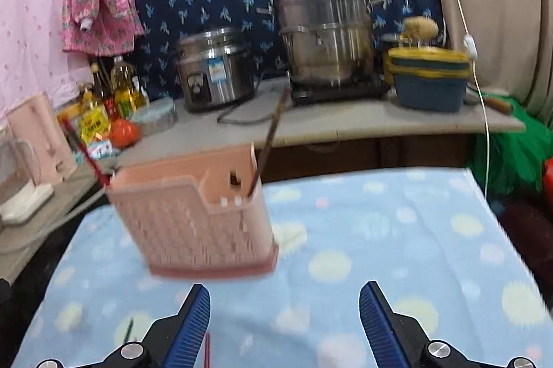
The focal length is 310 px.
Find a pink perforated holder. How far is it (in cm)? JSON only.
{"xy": [190, 224], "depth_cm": 33.3}
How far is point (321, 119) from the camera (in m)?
0.72
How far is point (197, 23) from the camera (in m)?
1.00
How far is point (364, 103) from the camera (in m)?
0.79
